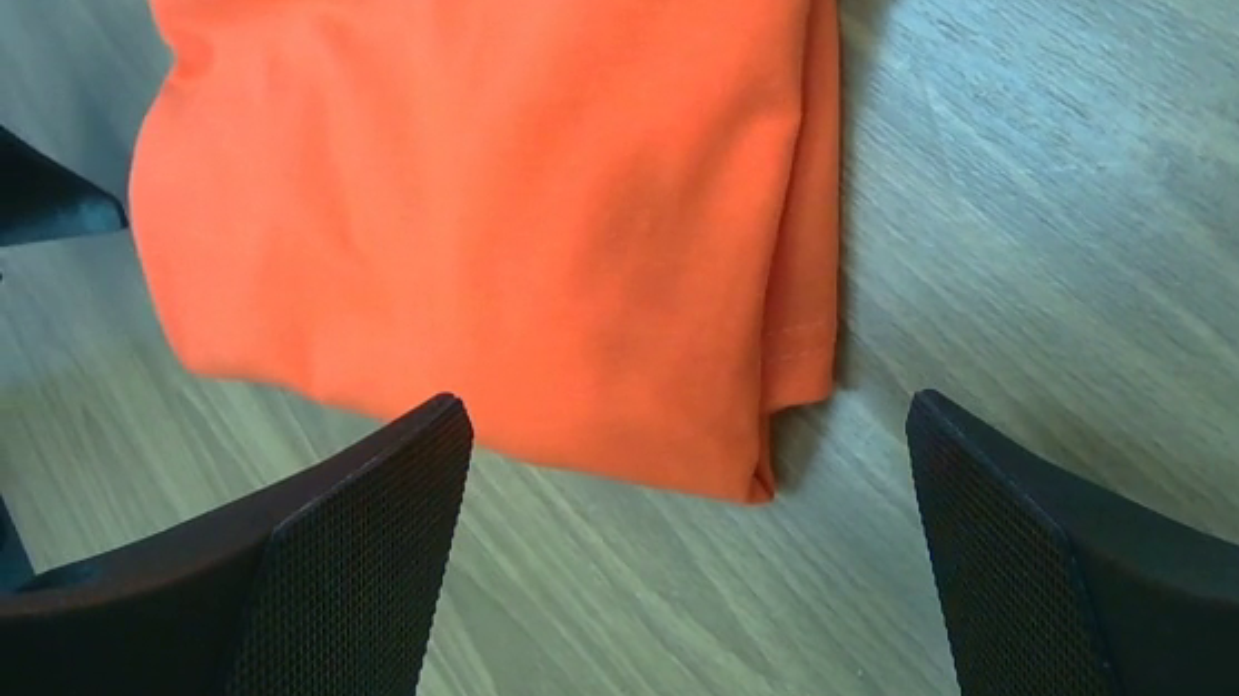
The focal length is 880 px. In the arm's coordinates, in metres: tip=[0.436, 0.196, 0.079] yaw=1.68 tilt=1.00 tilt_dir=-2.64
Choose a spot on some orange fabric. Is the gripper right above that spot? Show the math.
Orange fabric: pixel (492, 136)
Spot straight below the gripper: (810, 389)
Gap right in the picture ≈ -0.067 m
Gap up in the picture ≈ 0.059 m
Picture right, in the arm's axes = (cos(yaw), sin(yaw)) = (cos(1.68), sin(1.68)) = (-0.109, 0.994)
Picture up, in the arm's axes = (-sin(yaw), cos(yaw)) = (-0.994, -0.109)
Move = gap right × picture right + gap up × picture up = -0.067 × (-0.109, 0.994) + 0.059 × (-0.994, -0.109) = (-0.051, -0.073) m
Goal = tip + move = (0.436, 0.196) + (-0.051, -0.073) = (0.385, 0.123) m
Length of the move = √((-0.051)² + (-0.073)²) = 0.089 m
Lined up (within 0.02 m)? 0.089 ≥ 0.02, so no
